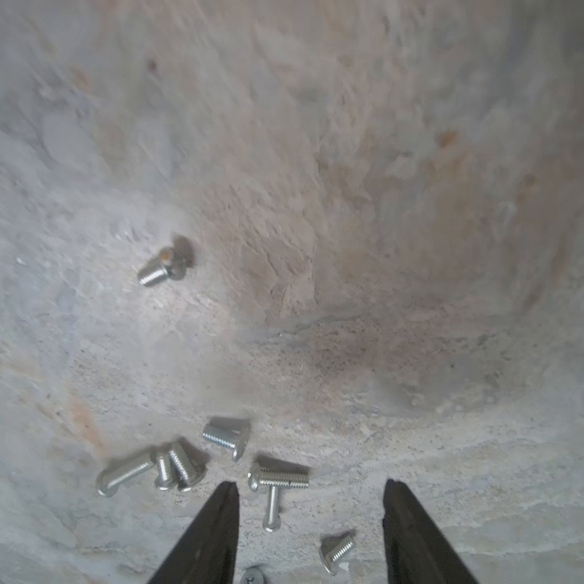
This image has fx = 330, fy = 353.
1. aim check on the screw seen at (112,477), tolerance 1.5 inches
no
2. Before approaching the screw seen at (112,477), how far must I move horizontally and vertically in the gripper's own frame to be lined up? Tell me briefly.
Move 3.0 inches left and 0.9 inches down.
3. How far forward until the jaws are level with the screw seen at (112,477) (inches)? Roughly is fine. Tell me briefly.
The screw seen at (112,477) is 1 inch ahead.
